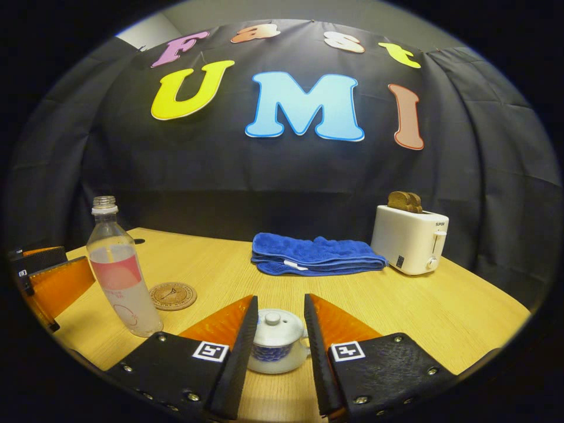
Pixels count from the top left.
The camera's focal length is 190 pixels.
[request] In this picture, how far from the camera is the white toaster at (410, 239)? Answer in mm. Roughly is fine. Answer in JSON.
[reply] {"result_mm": 358}
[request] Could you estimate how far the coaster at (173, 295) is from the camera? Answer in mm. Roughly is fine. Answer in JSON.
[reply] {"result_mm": 250}
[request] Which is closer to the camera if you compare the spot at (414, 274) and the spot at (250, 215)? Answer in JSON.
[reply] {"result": "spot at (414, 274)"}
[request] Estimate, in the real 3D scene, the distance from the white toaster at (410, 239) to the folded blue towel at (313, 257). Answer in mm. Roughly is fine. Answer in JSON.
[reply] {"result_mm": 242}
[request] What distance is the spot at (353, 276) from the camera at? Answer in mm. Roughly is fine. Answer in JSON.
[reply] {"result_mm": 380}
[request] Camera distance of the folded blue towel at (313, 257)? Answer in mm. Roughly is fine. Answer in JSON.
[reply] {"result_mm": 440}
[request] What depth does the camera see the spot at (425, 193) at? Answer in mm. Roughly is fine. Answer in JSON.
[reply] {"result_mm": 579}
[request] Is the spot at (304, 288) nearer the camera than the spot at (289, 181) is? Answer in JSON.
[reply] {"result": true}
